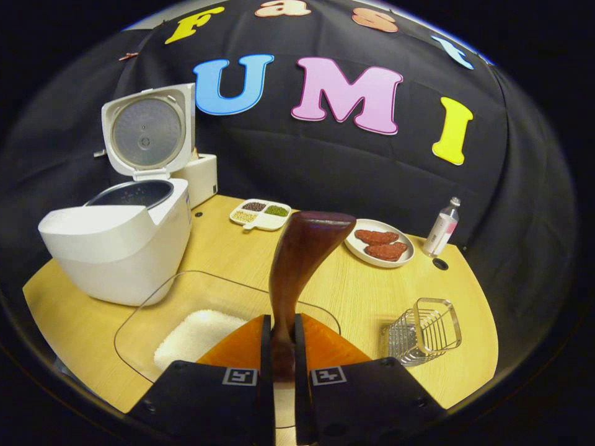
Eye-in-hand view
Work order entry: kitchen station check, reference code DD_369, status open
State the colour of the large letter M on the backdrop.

The large letter M is pink.

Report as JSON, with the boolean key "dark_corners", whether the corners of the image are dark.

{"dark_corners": true}

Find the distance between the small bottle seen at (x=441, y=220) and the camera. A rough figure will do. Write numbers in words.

Four hundred thirty-two millimetres.

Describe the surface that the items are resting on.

They are resting on a light wood-coloured tabletop.

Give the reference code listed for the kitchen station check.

The reference code is DD_369.

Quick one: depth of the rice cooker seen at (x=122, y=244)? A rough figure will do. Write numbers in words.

One hundred sixty-one millimetres.

